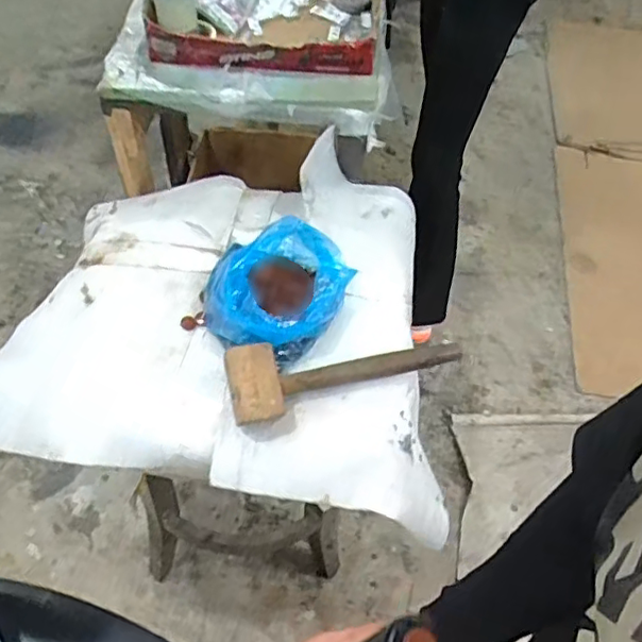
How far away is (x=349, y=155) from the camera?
1.00 m

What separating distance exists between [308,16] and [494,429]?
3.340ft

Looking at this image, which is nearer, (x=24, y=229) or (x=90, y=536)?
(x=90, y=536)

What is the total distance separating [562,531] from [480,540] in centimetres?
98.5

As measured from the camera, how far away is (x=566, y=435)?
5.060 feet

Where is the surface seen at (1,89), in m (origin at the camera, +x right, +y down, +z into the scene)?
(-1.080, -0.782, 2.174)

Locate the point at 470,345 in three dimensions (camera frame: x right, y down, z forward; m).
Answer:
(0.396, 0.066, 1.702)

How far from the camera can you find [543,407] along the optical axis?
5.250 feet

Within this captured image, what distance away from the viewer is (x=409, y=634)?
39.7 centimetres

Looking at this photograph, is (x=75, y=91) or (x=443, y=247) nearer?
(x=443, y=247)

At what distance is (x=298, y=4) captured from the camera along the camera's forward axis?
3.450ft

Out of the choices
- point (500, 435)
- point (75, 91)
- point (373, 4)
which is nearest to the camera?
point (373, 4)

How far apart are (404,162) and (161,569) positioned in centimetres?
146.8

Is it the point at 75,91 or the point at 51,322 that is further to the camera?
the point at 75,91

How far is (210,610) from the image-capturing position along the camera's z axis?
127.3 centimetres

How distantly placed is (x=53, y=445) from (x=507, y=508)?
1.04m

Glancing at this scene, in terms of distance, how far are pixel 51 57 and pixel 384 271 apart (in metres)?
1.93

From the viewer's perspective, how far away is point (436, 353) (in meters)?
0.83

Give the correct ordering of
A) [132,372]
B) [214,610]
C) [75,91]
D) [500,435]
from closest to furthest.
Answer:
[132,372], [214,610], [500,435], [75,91]

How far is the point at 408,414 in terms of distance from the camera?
0.81 metres

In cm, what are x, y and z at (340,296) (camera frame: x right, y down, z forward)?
(2.6, -3.2, 83.6)

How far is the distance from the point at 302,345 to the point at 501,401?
94.7 cm

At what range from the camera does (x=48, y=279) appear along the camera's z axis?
1779 millimetres
